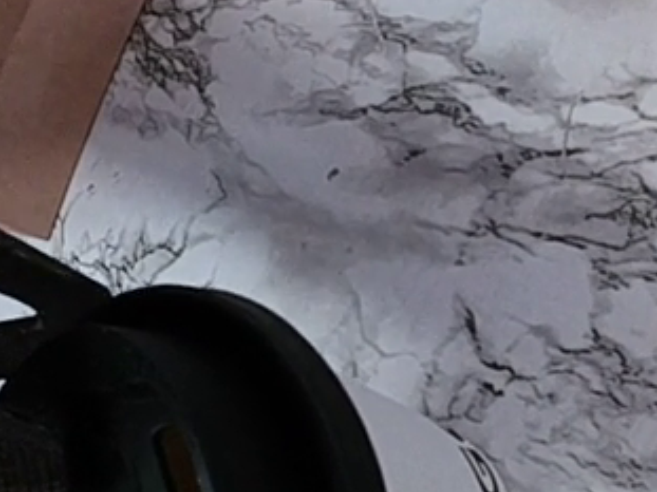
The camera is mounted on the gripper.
Measured from the camera, is the spot at x=643, y=364 farther than the spot at x=161, y=355? Return a boolean. -> true
Depth estimate for the spot at x=201, y=87, please. (in centimeters) A rough figure will do. -> about 32 centimetres
is the spot at x=17, y=161 behind the spot at x=478, y=34 depth-wise
Return a boolean. -> true
